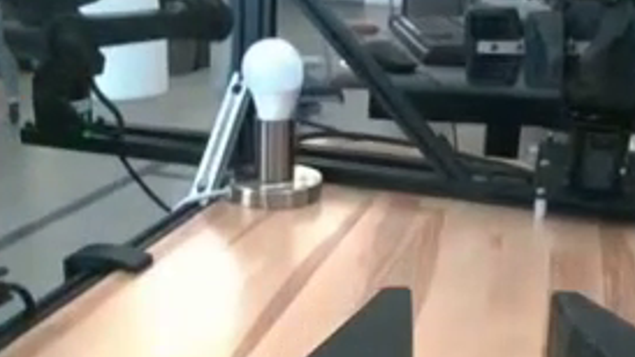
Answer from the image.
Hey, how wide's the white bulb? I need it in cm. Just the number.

5.5

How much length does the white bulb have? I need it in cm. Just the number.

7.8

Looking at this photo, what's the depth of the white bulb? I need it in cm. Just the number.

71.6

